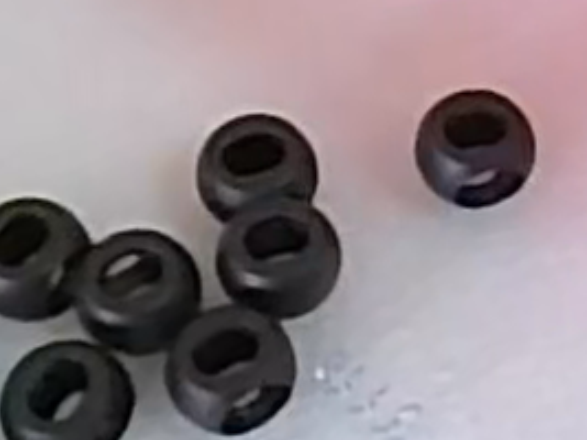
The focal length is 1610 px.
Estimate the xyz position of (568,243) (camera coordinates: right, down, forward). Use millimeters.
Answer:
(41, 4, 240)

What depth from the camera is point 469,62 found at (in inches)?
10.23

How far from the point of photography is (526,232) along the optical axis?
0.791 ft

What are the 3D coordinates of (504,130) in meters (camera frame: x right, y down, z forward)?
(0.032, -0.013, 0.238)

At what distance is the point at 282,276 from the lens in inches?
9.16

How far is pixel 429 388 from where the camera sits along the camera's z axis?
22.9 cm

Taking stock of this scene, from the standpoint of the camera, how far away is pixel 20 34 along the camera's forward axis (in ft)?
0.891

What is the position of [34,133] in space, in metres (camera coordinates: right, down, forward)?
(-0.042, -0.014, 0.262)

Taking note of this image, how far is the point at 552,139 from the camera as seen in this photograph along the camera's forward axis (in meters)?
0.250

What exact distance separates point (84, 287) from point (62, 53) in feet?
0.174

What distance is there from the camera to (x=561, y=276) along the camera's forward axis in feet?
0.777

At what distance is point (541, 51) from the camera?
0.852ft

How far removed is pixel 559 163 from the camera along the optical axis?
0.811ft
